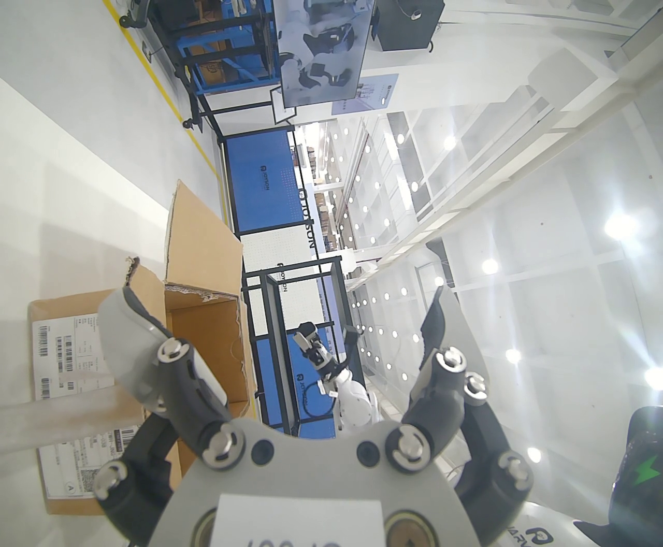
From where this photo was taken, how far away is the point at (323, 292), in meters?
3.40 meters.

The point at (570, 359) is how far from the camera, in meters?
3.73 meters.

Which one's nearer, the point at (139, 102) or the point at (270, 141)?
The point at (139, 102).

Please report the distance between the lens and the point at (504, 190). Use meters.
4.18 meters.

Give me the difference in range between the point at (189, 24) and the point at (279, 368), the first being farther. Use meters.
0.80 meters.

